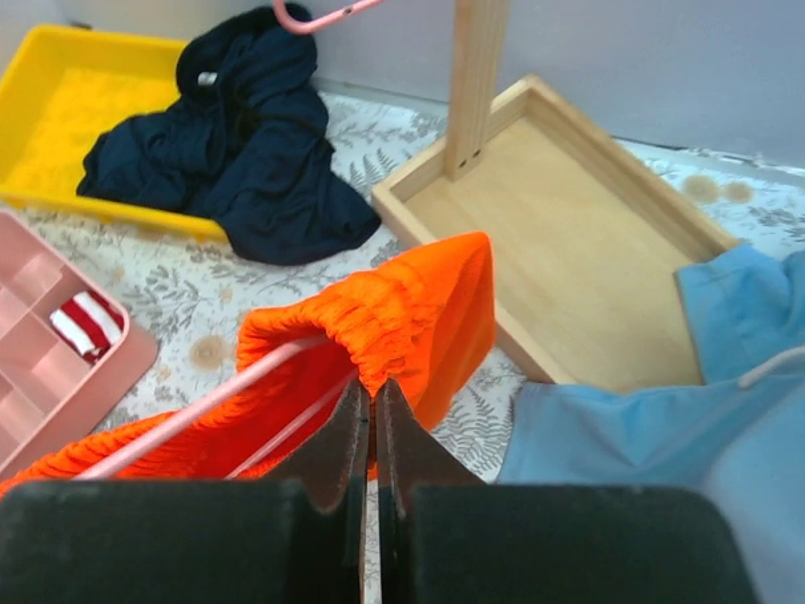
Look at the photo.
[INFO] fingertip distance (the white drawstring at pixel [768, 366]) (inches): 15
